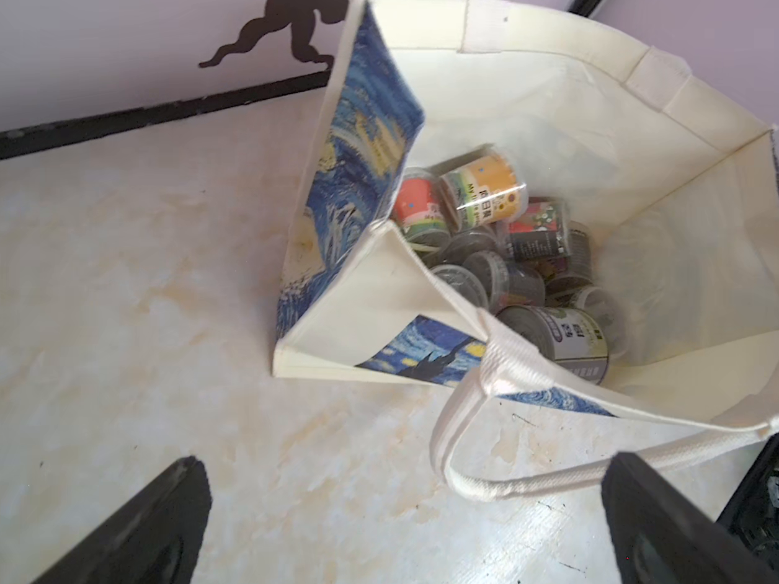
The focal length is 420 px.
**Forward gap along the approach axis between gripper tips and the canvas bag at 456,74 in metres? A rough figure will do.**
0.26 m

**by how far is the canvas bag at 456,74 above or below the gripper axis in the wrist cam image
Answer in metres. A rough figure will do.**
Up 0.06 m

**Measure the sideways offset of the canvas bag at 456,74 from the jaws. Answer in metres. A rough figure will do.**
Right 0.04 m

